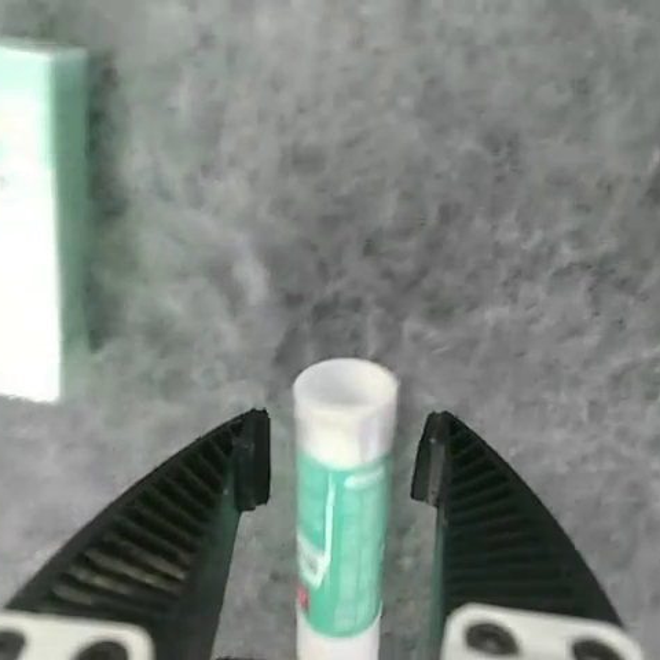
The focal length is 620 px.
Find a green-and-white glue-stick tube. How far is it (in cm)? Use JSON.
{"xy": [343, 509], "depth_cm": 12.7}
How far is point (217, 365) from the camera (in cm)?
13.2
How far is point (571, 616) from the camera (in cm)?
8.0
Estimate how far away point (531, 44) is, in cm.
10.7
